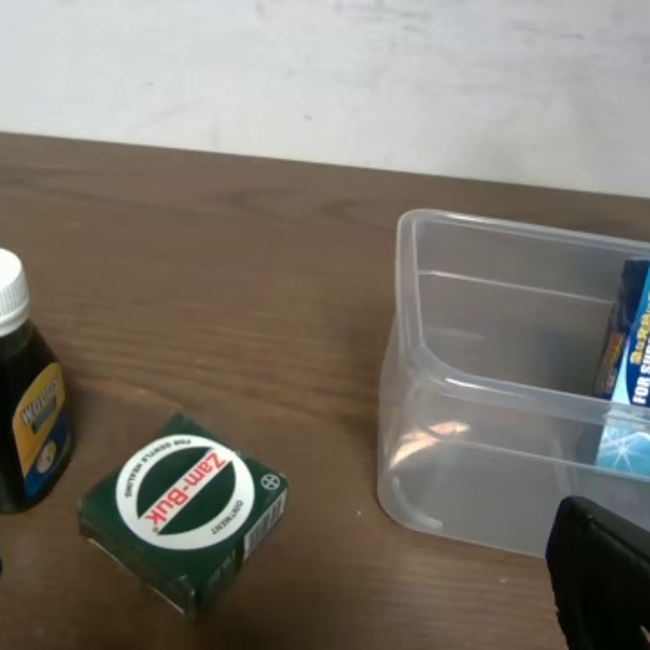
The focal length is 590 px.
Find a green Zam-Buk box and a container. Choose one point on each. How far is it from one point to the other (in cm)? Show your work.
Green Zam-Buk box: pixel (179, 513), depth ≈ 23.1 cm
Container: pixel (493, 421), depth ≈ 20.2 cm
Difference in the image plane ≈ 11.9 cm
Depth difference = 23.1 - 20.2 = 2.9 cm
Total distance = √(difference in the image plane² + depth difference²) = √(11.9² + 2.9²) = 12.2 cm
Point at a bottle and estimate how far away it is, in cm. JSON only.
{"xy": [4, 390], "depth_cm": 21.5}
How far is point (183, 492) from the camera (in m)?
0.238
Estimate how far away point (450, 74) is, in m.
0.526
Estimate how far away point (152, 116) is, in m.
0.565
